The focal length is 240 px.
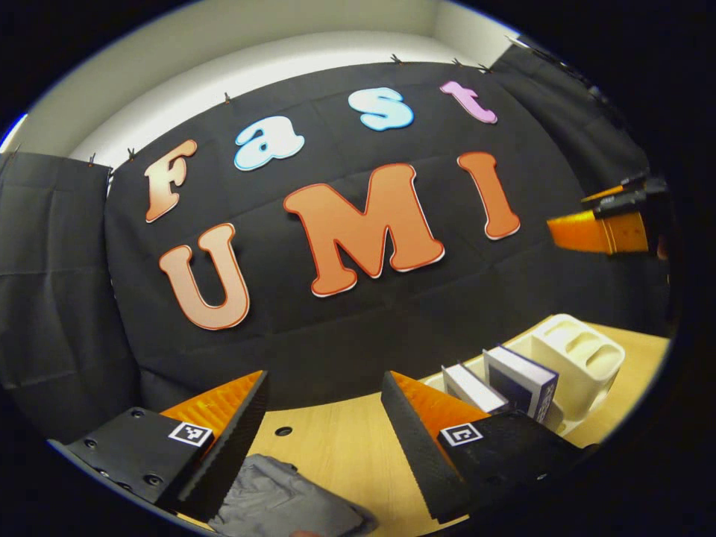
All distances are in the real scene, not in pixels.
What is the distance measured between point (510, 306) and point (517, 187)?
0.455m

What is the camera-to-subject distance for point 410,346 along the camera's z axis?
2.383 feet

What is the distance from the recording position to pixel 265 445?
480 mm

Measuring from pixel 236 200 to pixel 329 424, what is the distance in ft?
2.792

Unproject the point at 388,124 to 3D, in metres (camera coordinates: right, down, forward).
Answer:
(0.118, -0.531, 0.648)

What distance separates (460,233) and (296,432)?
0.837 metres

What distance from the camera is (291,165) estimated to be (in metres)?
0.684

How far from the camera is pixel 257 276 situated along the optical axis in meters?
0.669

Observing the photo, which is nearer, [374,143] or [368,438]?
[368,438]

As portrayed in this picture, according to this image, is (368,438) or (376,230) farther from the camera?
(376,230)

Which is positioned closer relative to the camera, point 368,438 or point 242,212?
point 368,438

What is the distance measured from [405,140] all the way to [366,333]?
2.264ft

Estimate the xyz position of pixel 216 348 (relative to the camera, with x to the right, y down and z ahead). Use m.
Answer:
(-0.471, 0.313, 0.664)

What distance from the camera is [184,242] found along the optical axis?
65.4cm

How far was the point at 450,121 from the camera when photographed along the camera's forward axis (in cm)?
65.4

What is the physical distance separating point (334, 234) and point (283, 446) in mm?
729

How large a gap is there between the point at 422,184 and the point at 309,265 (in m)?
0.432

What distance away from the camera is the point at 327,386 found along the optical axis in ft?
2.315

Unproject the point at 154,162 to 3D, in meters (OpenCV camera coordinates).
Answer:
(-0.873, -0.557, 0.661)

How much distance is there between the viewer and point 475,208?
63.9 cm

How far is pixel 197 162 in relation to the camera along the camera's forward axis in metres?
0.659
